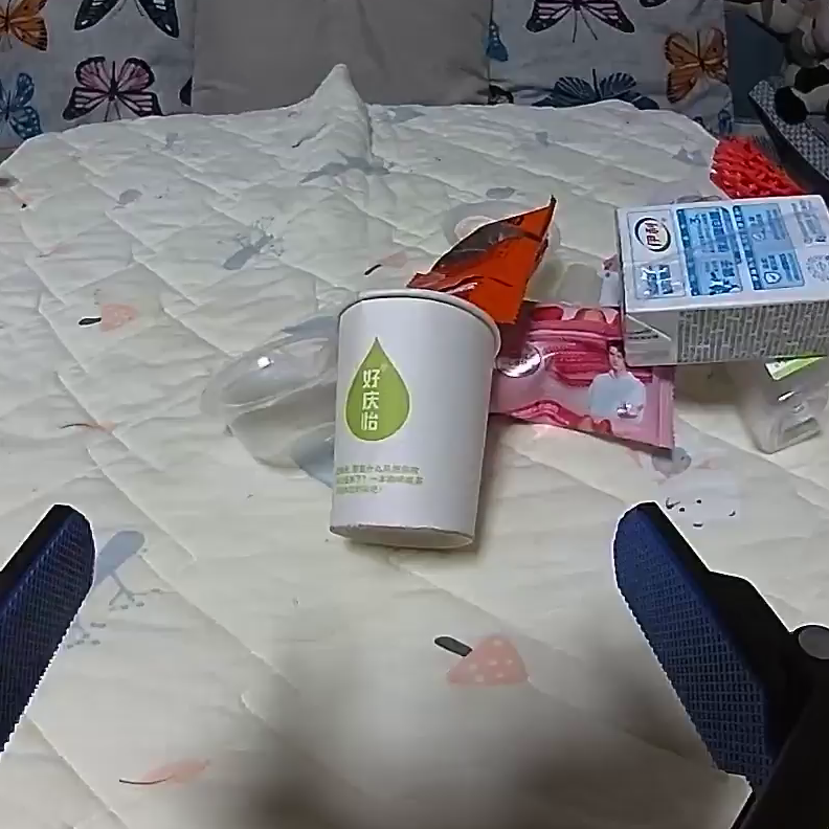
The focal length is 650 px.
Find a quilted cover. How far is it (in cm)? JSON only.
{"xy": [288, 748], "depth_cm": 17.9}
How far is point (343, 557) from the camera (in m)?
0.24
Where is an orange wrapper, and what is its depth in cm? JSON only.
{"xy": [492, 266], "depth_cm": 28.2}
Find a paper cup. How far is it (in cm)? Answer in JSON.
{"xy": [416, 356], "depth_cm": 22.0}
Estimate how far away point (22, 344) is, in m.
0.36
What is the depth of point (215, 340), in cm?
35.2
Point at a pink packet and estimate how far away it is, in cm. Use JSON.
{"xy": [561, 370], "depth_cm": 27.1}
